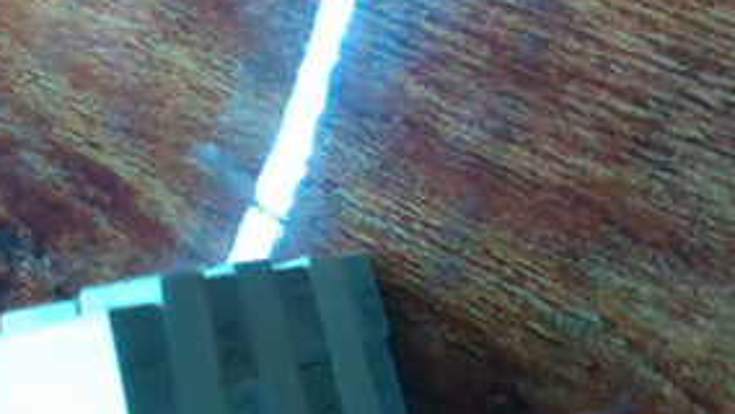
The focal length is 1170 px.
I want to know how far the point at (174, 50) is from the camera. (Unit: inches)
About 14.6 inches.

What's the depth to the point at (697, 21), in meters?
About 0.278 meters.

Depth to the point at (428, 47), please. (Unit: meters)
About 0.320 meters.

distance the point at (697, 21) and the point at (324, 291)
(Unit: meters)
About 0.117 meters.

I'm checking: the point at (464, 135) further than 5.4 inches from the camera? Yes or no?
Yes.

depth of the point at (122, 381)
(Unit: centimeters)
About 24.4 centimeters.

